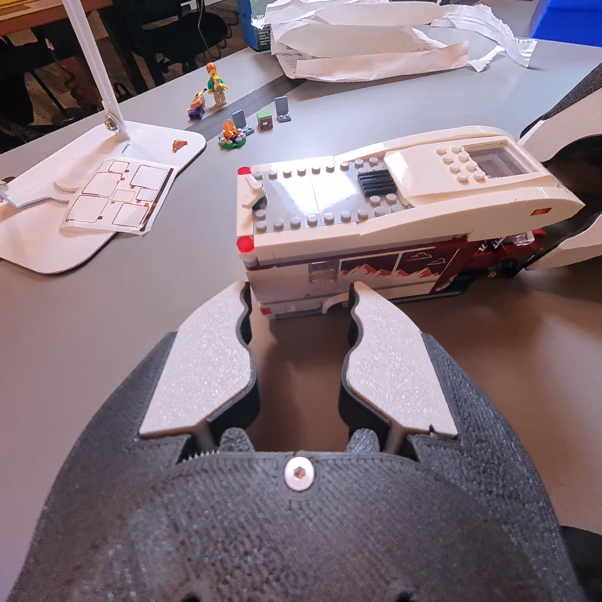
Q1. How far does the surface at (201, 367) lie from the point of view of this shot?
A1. The camera is 78 millimeters from the surface at (201, 367).

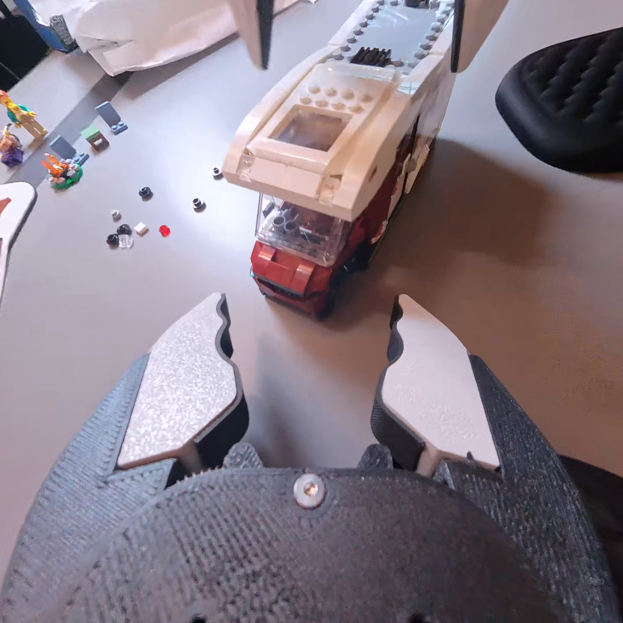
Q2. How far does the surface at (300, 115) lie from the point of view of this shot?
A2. The camera is 118 millimeters from the surface at (300, 115).

